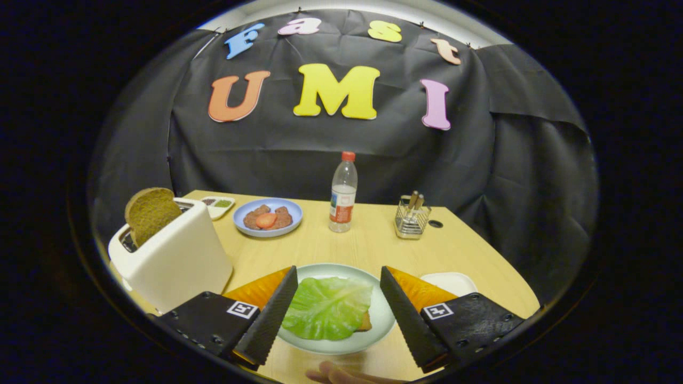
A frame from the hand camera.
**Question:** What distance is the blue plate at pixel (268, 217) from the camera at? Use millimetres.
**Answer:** Approximately 456 mm.

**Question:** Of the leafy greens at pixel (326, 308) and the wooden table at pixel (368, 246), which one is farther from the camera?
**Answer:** The wooden table is farther.

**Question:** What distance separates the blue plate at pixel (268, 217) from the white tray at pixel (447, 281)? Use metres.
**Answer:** About 0.492 m.

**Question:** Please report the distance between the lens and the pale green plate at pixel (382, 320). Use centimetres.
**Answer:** The camera is 18.9 cm from the pale green plate at pixel (382, 320).

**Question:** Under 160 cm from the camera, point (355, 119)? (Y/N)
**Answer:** Y.

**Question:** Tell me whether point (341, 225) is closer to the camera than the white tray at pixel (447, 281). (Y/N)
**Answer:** N.

